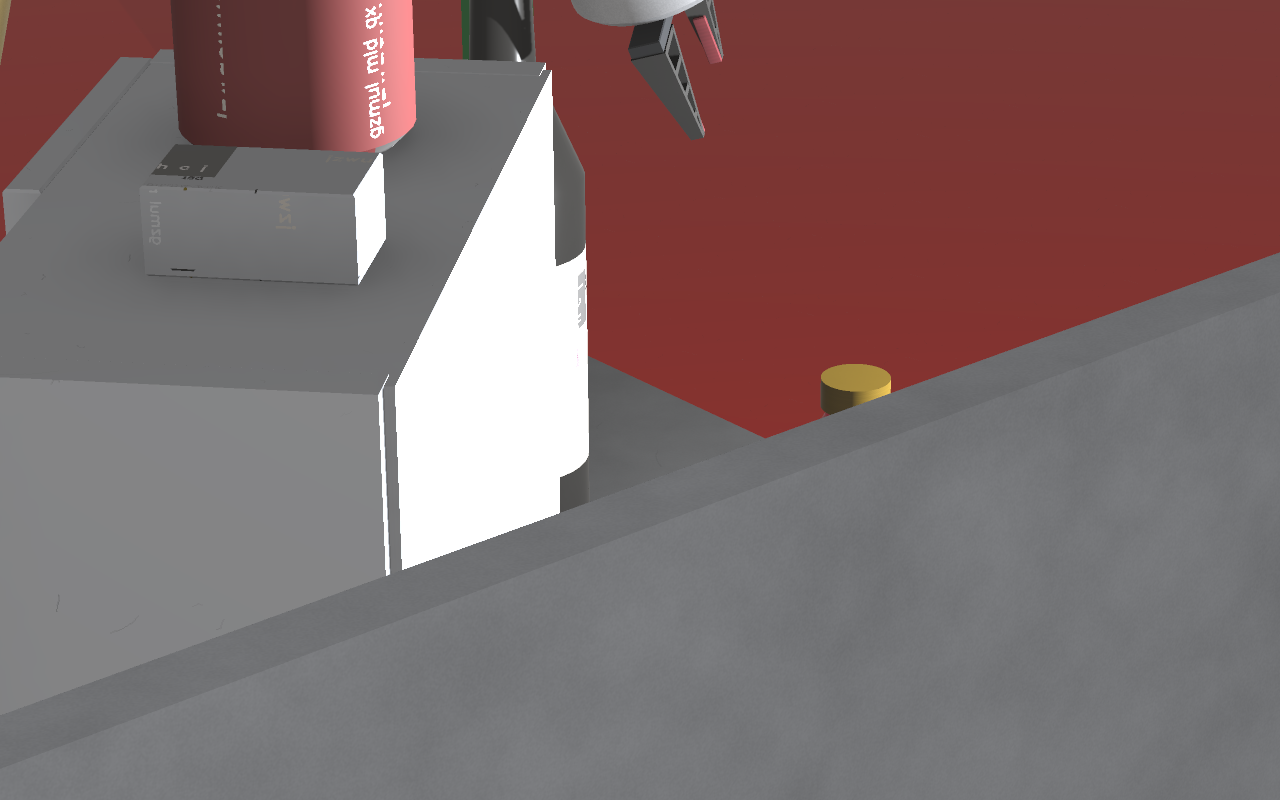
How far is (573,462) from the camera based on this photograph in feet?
5.455

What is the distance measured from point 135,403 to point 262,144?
0.621ft

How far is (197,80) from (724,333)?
2.422 m

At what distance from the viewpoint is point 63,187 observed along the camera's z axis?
1206mm

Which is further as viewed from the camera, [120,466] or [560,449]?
[560,449]

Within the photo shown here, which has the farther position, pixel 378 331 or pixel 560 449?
pixel 560 449

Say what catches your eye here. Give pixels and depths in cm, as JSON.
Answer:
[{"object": "box", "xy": [263, 214], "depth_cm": 111.2}]

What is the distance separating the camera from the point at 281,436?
1044 mm

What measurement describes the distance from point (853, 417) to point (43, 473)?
0.309 m

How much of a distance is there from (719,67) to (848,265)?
0.722 meters

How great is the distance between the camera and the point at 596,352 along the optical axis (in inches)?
140.88

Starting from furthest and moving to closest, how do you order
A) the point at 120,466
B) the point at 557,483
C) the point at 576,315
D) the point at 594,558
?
the point at 576,315 > the point at 557,483 > the point at 120,466 > the point at 594,558

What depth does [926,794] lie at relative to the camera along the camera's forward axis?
90.9cm

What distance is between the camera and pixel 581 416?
5.449 feet

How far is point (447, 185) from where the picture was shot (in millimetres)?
1205

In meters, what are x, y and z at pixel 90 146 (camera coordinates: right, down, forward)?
(-0.201, -0.093, 1.246)

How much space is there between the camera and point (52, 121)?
4.273m

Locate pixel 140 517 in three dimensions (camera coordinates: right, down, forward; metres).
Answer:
(-0.156, 0.037, 1.062)
